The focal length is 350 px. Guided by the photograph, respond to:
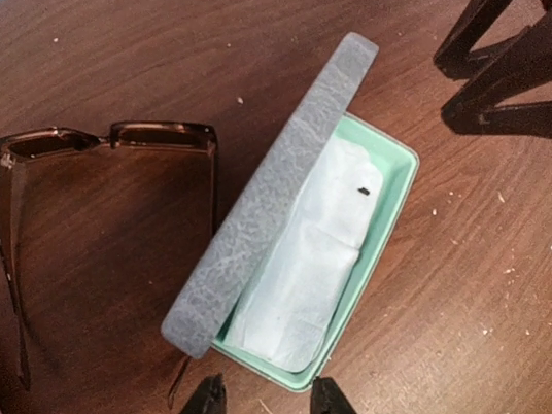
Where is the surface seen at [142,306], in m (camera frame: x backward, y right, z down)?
(-0.182, -0.076, 0.057)

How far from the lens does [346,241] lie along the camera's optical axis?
20.1 centimetres

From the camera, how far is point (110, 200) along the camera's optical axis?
0.199 metres

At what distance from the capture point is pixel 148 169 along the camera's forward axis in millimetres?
207

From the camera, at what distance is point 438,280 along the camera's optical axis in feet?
0.668

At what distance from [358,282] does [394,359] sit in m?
0.056

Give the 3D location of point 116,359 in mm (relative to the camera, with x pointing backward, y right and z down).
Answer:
(-171, -91, 87)

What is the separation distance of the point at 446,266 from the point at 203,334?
0.170m

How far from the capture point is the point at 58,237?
0.616ft

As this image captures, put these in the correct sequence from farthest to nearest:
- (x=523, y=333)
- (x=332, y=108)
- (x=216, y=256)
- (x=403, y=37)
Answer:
(x=403, y=37) > (x=523, y=333) > (x=332, y=108) > (x=216, y=256)

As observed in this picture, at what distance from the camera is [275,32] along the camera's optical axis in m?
0.251

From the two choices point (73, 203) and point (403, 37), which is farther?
point (403, 37)

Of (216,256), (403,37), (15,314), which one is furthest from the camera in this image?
(403,37)

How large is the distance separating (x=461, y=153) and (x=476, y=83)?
148 millimetres

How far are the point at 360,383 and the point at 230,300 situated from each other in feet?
0.395

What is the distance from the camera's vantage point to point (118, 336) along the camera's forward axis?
175mm

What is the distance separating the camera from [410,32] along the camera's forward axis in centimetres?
27.0

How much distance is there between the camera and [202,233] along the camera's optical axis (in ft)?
0.651

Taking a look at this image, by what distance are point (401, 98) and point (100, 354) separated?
26.9 cm

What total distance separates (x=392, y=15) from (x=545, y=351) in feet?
1.021

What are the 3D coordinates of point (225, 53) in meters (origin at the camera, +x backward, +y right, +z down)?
(-0.240, -0.037, -0.115)

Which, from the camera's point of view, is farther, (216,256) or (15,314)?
(15,314)

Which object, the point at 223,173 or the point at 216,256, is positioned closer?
the point at 216,256
